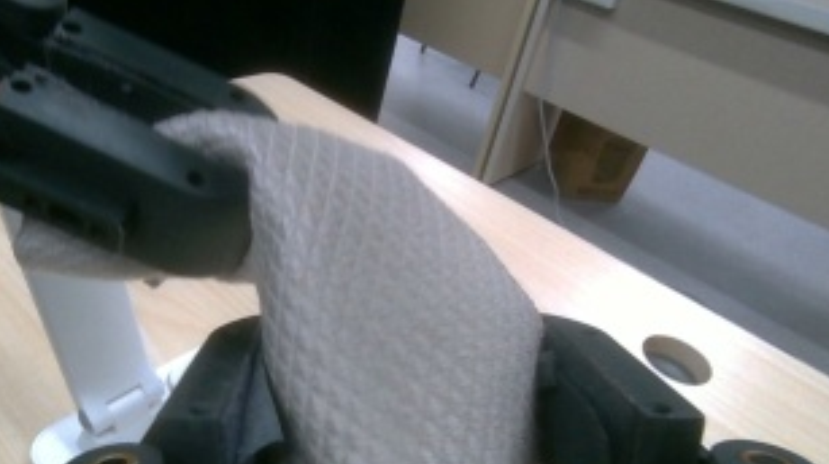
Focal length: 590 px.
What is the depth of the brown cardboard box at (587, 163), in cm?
193.5
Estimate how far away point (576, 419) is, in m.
0.080
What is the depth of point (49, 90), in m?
0.084
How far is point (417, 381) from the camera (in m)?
0.093
